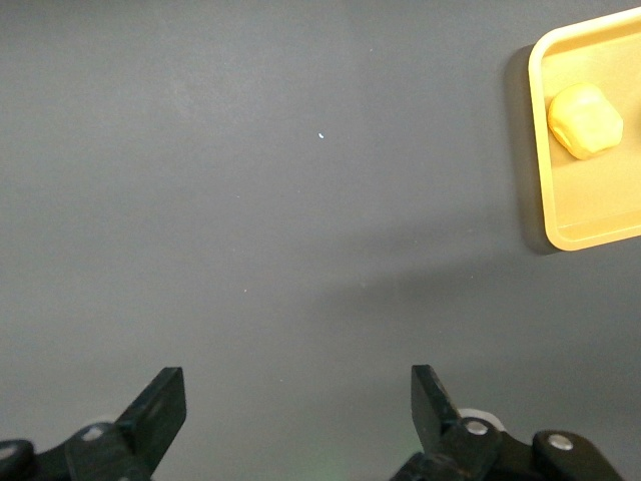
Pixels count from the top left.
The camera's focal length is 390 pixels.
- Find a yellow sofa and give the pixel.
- no yellow sofa visible
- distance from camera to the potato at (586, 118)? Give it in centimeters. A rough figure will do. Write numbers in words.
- forty-four centimetres
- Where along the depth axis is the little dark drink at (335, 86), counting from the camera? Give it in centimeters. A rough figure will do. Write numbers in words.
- not in this picture
